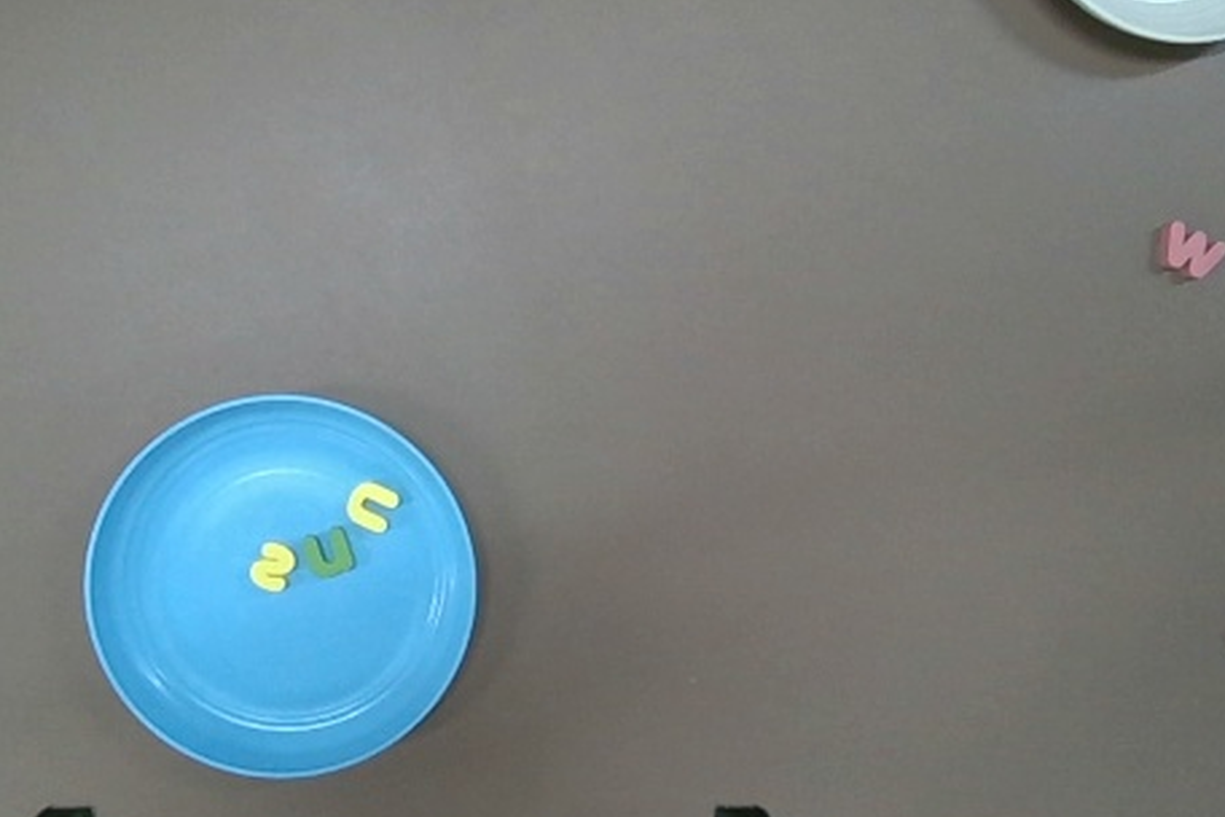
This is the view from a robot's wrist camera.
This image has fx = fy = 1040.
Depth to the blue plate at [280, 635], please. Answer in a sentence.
The camera sees the blue plate at [280, 635] at a depth of 54.9 centimeters.
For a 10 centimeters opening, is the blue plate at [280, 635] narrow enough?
No
